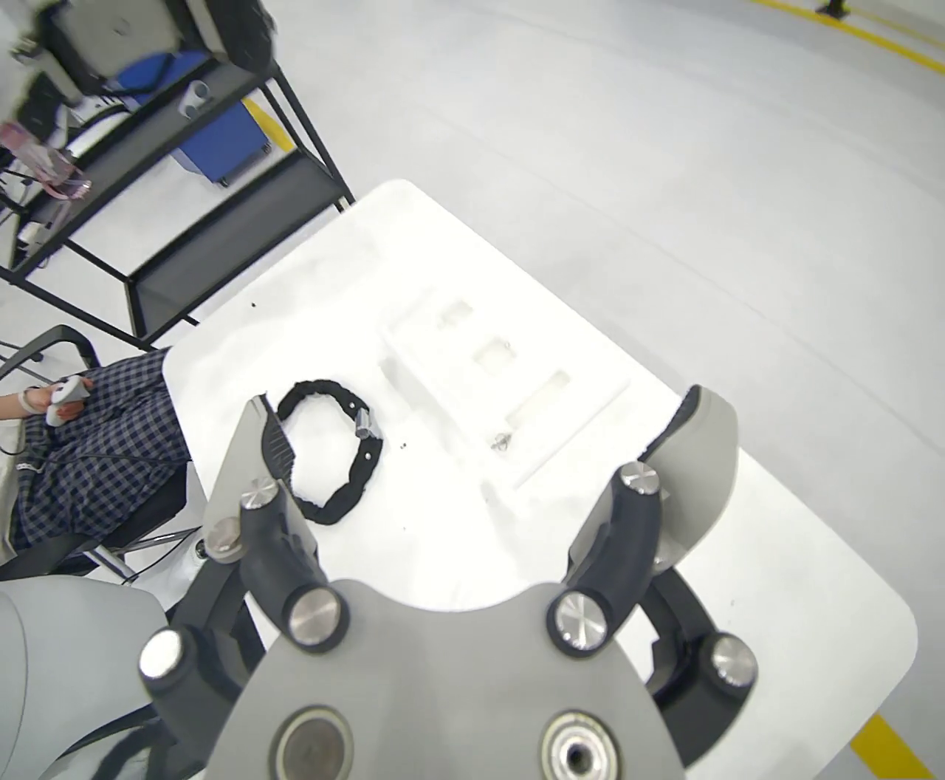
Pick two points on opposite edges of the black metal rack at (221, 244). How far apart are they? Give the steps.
True span ≈ 49.1 cm
Opposite edges: (109, 133), (225, 283)
Span in the image = sqrt((225 - 109)^2 + (283 - 133)^2) = 190 px
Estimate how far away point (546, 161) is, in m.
1.361
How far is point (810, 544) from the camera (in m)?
0.340
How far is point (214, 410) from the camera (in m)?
0.580
